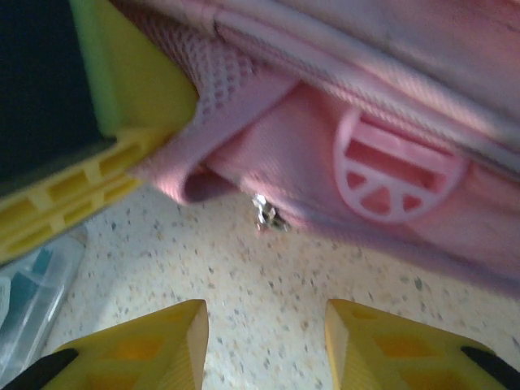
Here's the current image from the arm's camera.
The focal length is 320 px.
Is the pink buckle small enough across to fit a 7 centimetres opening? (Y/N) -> Y.
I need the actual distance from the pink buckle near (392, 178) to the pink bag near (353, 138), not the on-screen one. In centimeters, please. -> 1.4 centimetres.
